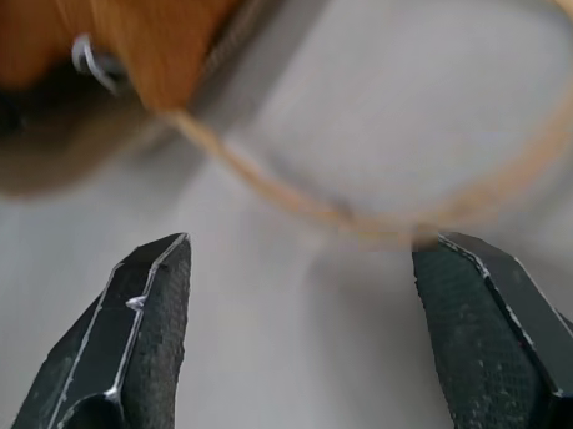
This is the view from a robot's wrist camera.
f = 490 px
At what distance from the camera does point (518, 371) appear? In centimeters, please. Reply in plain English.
The range from the camera to point (518, 371) is 7 centimeters.

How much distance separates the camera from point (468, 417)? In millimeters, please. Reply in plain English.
The range from the camera to point (468, 417) is 79 millimeters.

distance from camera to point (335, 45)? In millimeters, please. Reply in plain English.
Looking through the camera, point (335, 45) is about 138 millimeters away.

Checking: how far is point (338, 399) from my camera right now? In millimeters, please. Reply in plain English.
The camera is separated from point (338, 399) by 105 millimeters.

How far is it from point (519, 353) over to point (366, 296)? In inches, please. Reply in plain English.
Taking depth into account, point (519, 353) and point (366, 296) are 2 inches apart.

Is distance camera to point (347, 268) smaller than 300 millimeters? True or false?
True.

